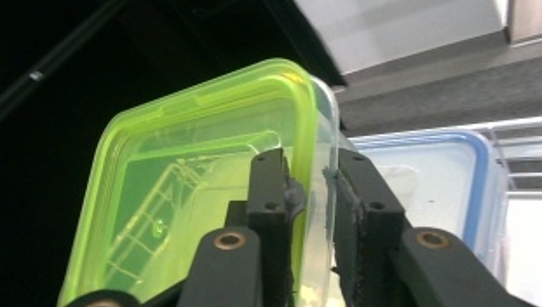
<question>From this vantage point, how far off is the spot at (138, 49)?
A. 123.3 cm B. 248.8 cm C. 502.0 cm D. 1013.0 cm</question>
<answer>A. 123.3 cm</answer>
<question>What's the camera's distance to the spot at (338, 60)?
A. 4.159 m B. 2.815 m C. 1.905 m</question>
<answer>C. 1.905 m</answer>
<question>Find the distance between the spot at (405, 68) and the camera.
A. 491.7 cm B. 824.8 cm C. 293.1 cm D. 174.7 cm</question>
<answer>D. 174.7 cm</answer>
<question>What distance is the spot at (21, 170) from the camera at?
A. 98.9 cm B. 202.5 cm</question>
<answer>A. 98.9 cm</answer>
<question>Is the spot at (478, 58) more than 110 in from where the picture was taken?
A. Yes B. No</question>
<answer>B. No</answer>
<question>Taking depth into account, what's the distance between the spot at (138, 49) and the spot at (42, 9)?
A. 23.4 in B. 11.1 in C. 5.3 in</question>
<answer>B. 11.1 in</answer>
